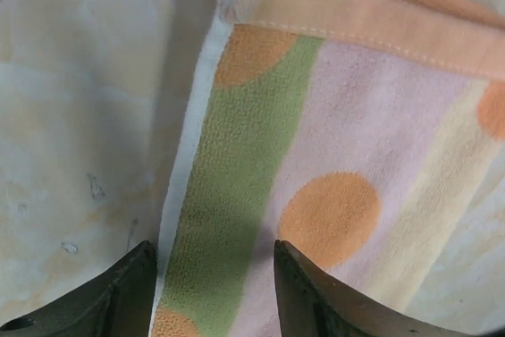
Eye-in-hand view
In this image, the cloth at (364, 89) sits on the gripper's right.
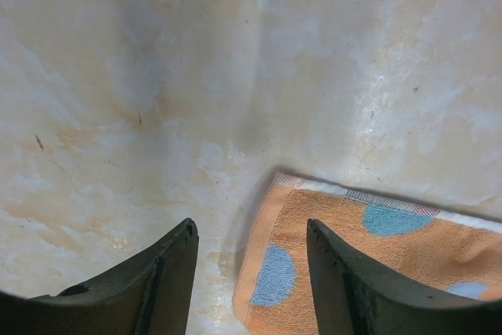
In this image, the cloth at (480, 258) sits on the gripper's right.
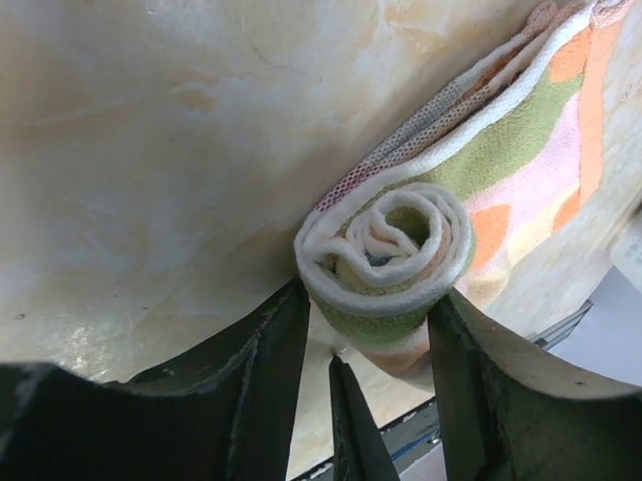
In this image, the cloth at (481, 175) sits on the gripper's right.
